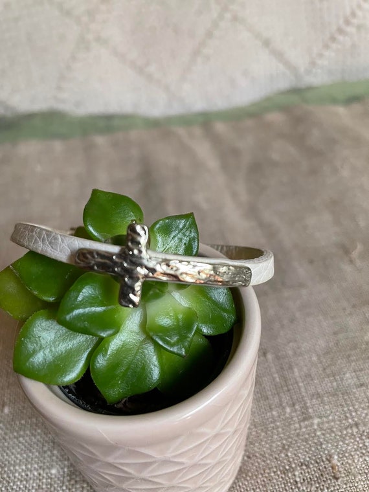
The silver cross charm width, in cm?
1.8 cm.
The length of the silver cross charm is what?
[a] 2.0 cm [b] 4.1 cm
b
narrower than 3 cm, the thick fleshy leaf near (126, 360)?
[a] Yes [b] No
a
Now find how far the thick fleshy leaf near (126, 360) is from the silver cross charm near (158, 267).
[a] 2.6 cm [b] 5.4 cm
a
